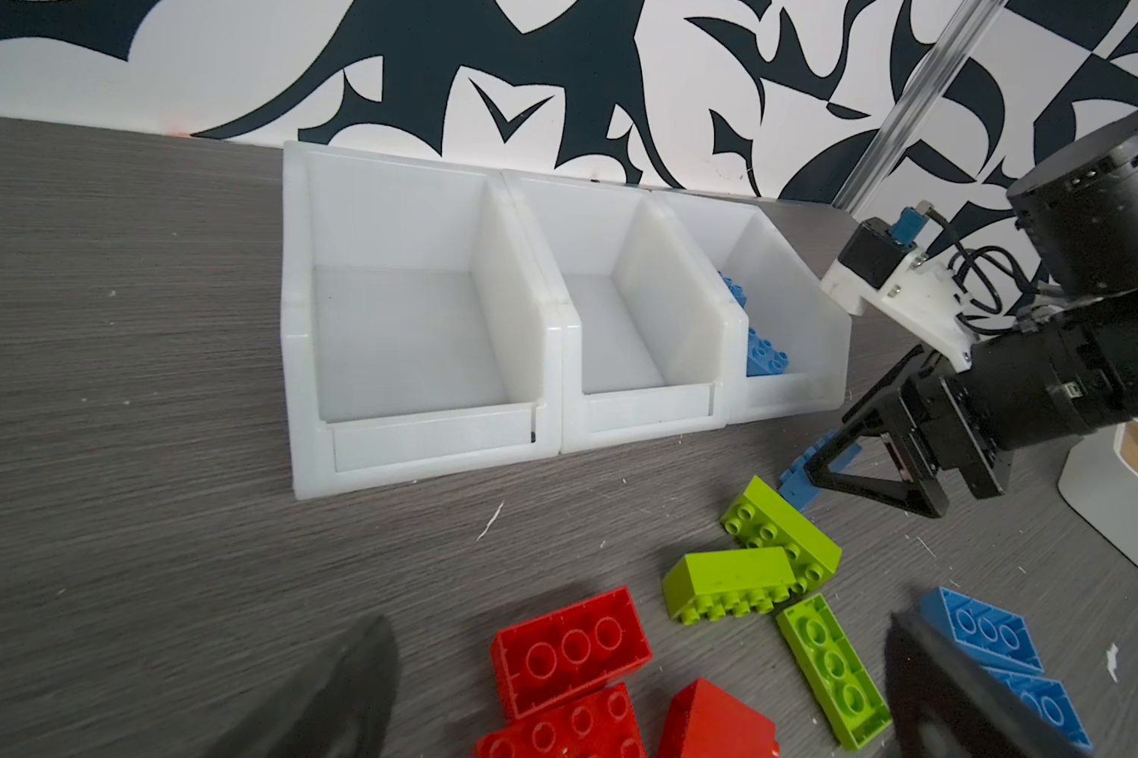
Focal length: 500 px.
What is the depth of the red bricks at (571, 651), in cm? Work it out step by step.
Real size: about 6.7 cm
Edges: (496, 680), (641, 625)
Size in the image = sqrt((641 - 496)^2 + (680 - 625)^2) = 155 px
Depth = focal length * real size / size in the image = 500 * 6.7 / 155 = 21.6 cm
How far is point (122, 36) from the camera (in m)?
0.352
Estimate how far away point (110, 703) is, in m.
0.174
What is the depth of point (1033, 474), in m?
0.494
